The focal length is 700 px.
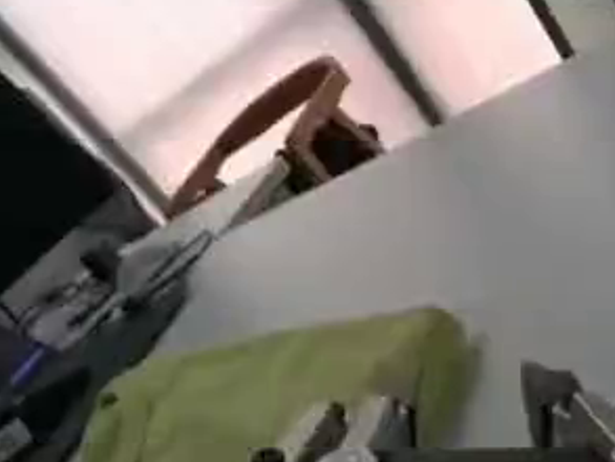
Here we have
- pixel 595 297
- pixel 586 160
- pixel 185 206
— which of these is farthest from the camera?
pixel 185 206

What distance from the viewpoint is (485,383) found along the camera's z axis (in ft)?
0.995

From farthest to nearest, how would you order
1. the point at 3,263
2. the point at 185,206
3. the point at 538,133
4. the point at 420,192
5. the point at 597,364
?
the point at 185,206 > the point at 3,263 > the point at 420,192 > the point at 538,133 > the point at 597,364

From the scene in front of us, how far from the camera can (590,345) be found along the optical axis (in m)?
0.272

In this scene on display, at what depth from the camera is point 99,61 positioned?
99.26 inches

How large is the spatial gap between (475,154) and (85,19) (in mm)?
2160

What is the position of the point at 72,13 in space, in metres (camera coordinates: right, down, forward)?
(-0.730, -0.693, 2.434)

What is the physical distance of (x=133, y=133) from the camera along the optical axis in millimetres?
2685

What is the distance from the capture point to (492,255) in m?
0.388

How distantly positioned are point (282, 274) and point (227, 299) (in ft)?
0.238

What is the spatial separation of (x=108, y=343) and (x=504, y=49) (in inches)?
52.91

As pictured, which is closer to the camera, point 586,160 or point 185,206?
point 586,160

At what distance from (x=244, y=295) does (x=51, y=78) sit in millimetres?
2273

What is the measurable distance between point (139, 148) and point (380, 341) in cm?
249.5

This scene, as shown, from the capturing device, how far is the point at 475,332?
34.1 centimetres

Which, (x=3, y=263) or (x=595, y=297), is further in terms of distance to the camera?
(x=3, y=263)

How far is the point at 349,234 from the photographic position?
1.925 ft

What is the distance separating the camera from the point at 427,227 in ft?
1.587

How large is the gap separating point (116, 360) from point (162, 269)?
237mm

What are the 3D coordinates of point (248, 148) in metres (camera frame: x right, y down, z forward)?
(-0.167, -0.251, 2.204)

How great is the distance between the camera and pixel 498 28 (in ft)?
5.695

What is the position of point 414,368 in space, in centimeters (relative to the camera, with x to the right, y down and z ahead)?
(4.9, 6.3, 31.6)

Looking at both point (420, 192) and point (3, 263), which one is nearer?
point (420, 192)
